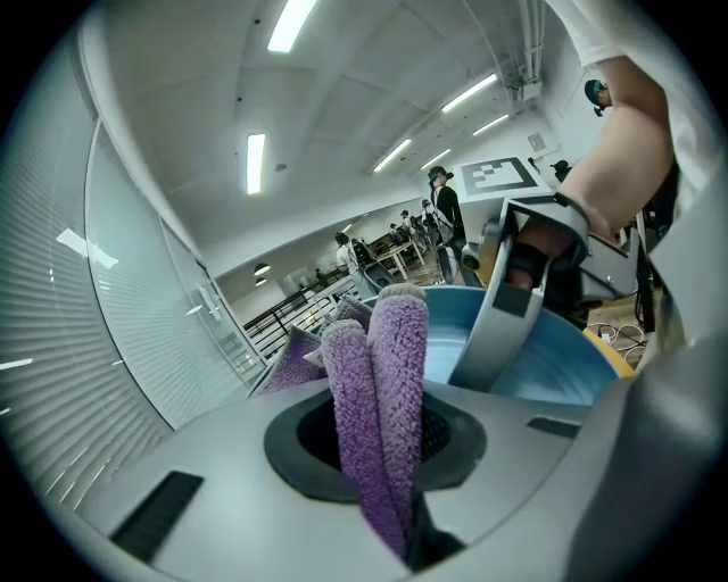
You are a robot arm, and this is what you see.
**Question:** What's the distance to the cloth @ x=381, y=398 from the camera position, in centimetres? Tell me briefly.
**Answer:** The camera is separated from the cloth @ x=381, y=398 by 7 cm.

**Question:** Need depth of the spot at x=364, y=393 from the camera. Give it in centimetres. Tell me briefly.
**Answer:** The range from the camera to the spot at x=364, y=393 is 7 cm.

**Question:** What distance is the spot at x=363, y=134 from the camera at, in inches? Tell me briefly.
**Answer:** The spot at x=363, y=134 is at a depth of 132 in.

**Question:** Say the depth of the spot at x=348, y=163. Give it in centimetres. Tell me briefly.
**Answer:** In camera coordinates, the spot at x=348, y=163 has a depth of 426 cm.

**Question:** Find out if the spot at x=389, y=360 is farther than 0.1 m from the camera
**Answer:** no

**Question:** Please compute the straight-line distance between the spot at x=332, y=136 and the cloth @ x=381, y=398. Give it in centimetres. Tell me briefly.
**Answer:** Taking depth into account, the spot at x=332, y=136 and the cloth @ x=381, y=398 are 460 cm apart.

